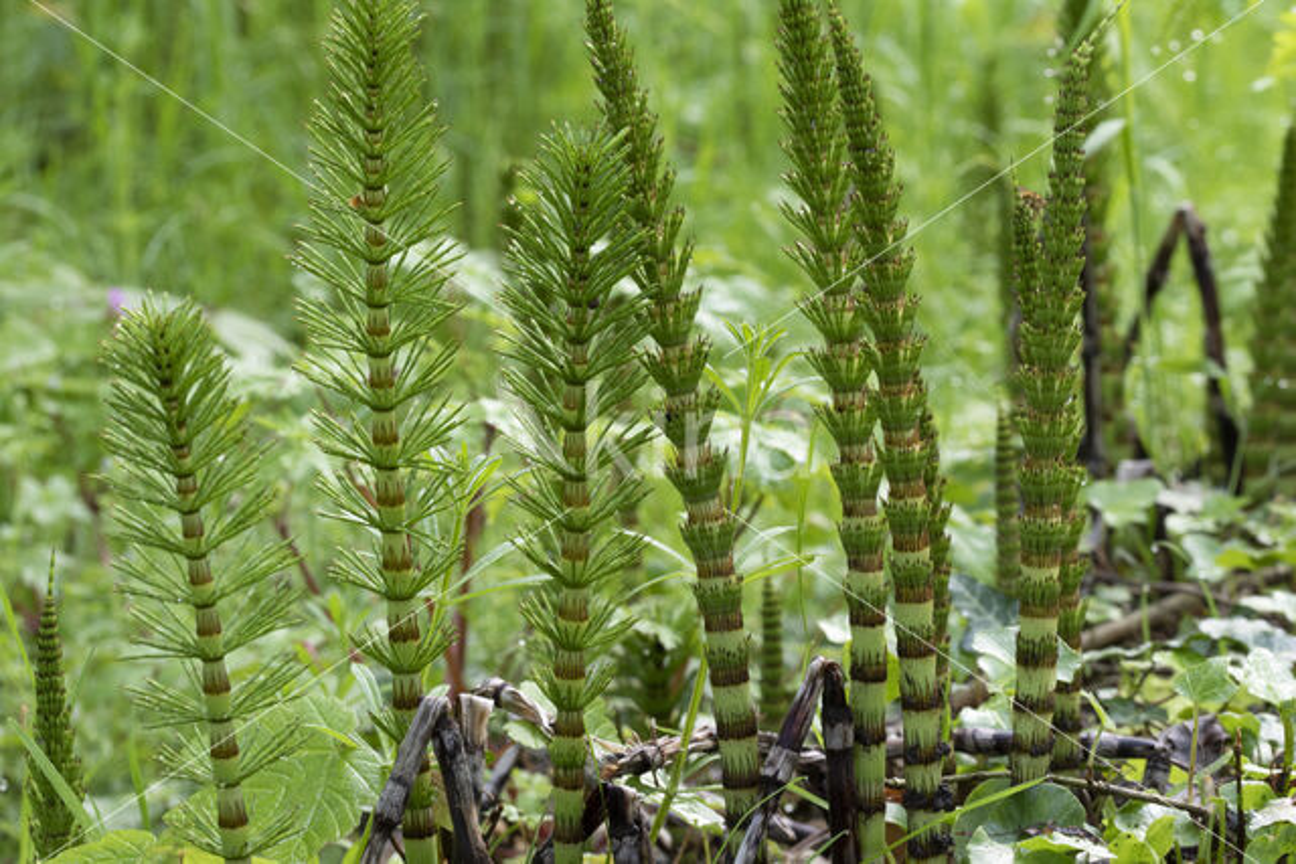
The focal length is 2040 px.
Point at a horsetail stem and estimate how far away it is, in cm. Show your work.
Position in the image: (1049, 419)
Edges: (1031, 778), (1086, 43)
Size in pixels = √((1086 - 1031)² + (778 - 43)²) = 737 px
True size ≈ 27.0 cm
Depth = focal length × true size / size in pixels = 2040 × 27.0 / 737 = 74.7 cm
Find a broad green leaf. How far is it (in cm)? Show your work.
Position in the image: (1019, 810)
Edges: (958, 818), (1082, 804)
Size in pixels = √((1082 - 958)² + (818 - 804)²) = 125 px
True size ≈ 4.7 cm
Depth = focal length × true size / size in pixels = 2040 × 4.7 / 125 = 76.7 cm
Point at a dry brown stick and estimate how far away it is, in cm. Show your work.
Position in the image: (1082, 784)
Edges: (887, 780), (1207, 808)
Size in pixels = √((1207 - 887)² + (808 - 780)²) = 321 px
True size ≈ 12.6 cm
Depth = focal length × true size / size in pixels = 2040 × 12.6 / 321 = 80.1 cm
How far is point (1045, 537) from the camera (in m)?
0.757
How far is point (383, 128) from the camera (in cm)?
69.2
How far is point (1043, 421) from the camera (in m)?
0.746
